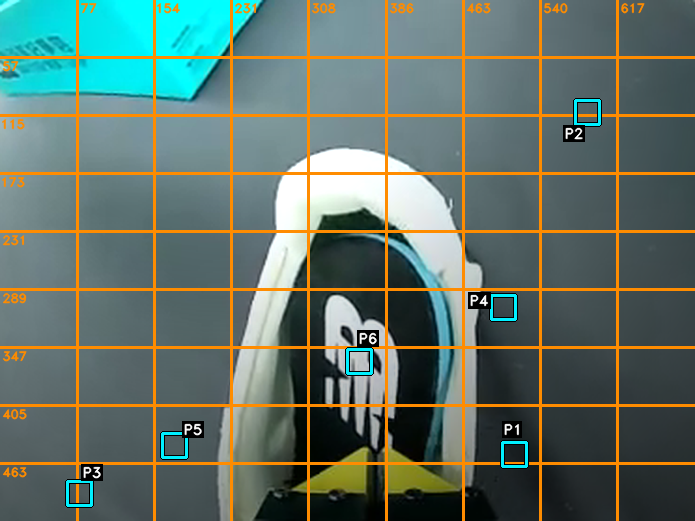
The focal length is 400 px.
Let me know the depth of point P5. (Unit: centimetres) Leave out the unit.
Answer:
20.1
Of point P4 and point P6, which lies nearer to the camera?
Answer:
point P6
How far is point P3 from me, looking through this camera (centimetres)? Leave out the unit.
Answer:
20.5
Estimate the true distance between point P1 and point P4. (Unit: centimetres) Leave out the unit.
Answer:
7.8
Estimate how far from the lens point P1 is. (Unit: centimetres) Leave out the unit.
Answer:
17.1
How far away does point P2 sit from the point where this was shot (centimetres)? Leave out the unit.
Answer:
20.5
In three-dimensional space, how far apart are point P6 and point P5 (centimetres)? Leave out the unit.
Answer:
15.7
